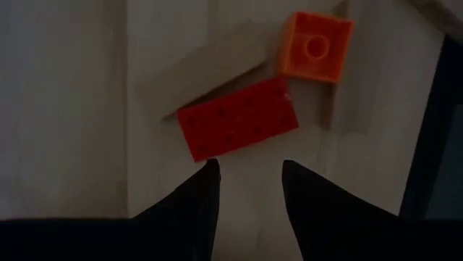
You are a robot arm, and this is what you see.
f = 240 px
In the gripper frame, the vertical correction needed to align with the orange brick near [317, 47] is 2.2in up.
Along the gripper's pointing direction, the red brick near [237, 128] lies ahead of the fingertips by 0.9in.
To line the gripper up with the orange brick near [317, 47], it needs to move 1.3in to the right.
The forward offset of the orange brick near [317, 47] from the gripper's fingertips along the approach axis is 1.4in.
